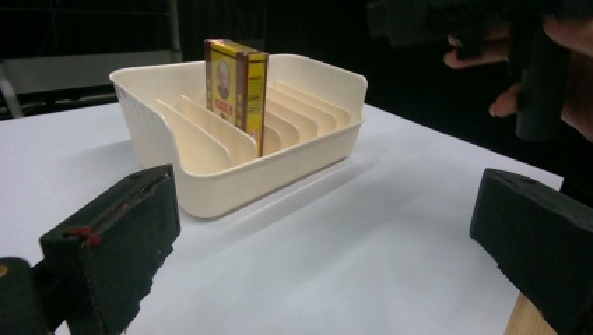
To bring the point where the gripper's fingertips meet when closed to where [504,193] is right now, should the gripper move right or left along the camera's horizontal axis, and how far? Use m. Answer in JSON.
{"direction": "right", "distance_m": 0.044}

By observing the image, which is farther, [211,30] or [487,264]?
[211,30]

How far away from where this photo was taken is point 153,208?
0.229 feet

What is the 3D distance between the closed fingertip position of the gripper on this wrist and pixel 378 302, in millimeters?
133

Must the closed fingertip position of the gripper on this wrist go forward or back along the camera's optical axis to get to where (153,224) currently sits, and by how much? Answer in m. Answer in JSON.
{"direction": "back", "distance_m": 0.043}

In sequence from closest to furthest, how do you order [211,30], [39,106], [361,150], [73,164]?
[73,164] < [361,150] < [39,106] < [211,30]

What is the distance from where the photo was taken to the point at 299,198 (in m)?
0.292

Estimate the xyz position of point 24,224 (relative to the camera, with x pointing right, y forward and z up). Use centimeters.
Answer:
(-20.6, 22.8, -4.3)

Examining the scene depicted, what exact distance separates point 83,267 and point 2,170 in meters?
0.329

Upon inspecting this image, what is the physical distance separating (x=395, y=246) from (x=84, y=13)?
72.76 inches

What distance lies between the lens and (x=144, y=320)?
0.178 meters

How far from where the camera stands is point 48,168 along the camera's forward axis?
28.9cm

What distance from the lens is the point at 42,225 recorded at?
22.9cm

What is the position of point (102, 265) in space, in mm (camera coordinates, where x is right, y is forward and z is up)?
(-35, 54, -18)

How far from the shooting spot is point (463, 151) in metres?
0.427

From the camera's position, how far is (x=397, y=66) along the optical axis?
0.829 metres

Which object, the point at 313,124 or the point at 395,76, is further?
the point at 395,76

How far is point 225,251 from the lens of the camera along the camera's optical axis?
0.228 m

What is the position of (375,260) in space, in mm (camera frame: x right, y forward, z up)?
(62, 237, -72)

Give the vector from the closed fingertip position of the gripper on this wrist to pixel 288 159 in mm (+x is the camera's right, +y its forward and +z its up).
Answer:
(-17, 163, 15)

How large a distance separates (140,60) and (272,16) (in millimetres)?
770

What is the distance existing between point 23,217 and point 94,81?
1641 mm

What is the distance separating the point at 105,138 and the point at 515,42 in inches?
15.16

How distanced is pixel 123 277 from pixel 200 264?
0.166 meters

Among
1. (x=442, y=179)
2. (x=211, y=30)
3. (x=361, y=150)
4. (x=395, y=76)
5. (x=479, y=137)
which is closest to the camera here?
(x=442, y=179)

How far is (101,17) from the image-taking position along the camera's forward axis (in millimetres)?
1523

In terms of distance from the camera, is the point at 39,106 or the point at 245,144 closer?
the point at 245,144
